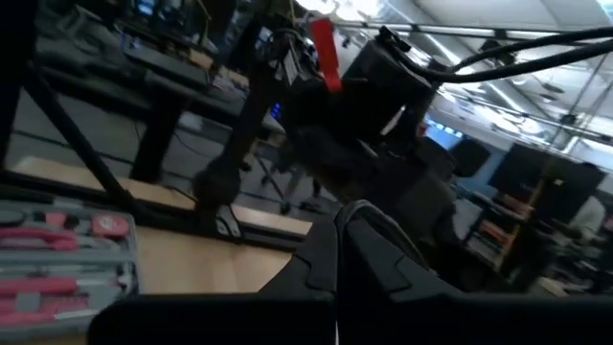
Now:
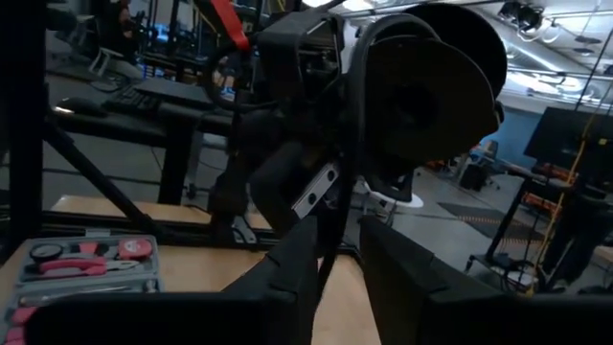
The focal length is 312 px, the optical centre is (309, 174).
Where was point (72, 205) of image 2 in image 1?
[39, 169]
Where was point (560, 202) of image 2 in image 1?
[515, 233]
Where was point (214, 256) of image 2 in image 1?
[194, 244]
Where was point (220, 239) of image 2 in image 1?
[203, 227]
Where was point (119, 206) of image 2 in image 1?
[97, 177]
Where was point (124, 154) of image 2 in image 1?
[88, 124]
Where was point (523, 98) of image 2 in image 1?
[488, 131]
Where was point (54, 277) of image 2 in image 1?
[13, 247]
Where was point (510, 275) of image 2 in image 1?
hidden
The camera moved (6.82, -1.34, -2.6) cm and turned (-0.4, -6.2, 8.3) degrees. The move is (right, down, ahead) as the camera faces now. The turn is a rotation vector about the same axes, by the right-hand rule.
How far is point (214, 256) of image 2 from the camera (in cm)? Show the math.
Match in image 1: (194, 244)
Lens distortion: small
Without the rotation = (194, 244) rotated by (0.4, 6.2, -8.3) degrees = (242, 253)
Shift in x = 242 - 214 = 28 px
Pixels from centre = 242 - 309 = -67 px
Depth = (focal length * move right - pixels from centre * move ahead) / shift = (312 * 6.82 - (-67) * (-2.6)) / 28 = (2127.84 - 174.2) / 28 = 1953.64 / 28 = 69.8 cm
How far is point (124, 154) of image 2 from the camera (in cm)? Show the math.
Match in image 1: (88, 124)
Lens distortion: small
Without the rotation = (88, 124) rotated by (0.4, 6.2, -8.3) degrees = (130, 153)
Shift in x = 130 - 124 = 6 px, too small to triangulate
Depth by eye ~ 303.3 cm
